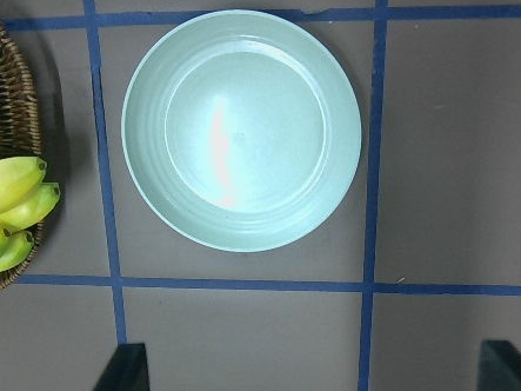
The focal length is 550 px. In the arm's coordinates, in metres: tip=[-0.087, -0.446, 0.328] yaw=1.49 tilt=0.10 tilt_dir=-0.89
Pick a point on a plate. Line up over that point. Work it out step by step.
Plate: at (241, 114)
Spot straight below the gripper: (322, 161)
Offset right in the picture ≈ -0.068 m
Offset up in the picture ≈ 0.040 m
Picture right, in the arm's axes = (cos(yaw), sin(yaw)) = (cos(1.49), sin(1.49)) = (0.081, 0.997)
Picture up, in the arm's axes = (-sin(yaw), cos(yaw)) = (-0.997, 0.081)
Move = offset right * picture right + offset up * picture up = -0.068 * (0.081, 0.997) + 0.040 * (-0.997, 0.081) = (-0.045, -0.065) m
Target = tip + move = (-0.087, -0.446) + (-0.045, -0.065) = (-0.132, -0.511) m
Distance to move = sqrt((-0.045)^2 + (-0.065)^2) = 0.079 m
Lined up to begin with (within 0.02 m)? 0.079 >= 0.02, so no
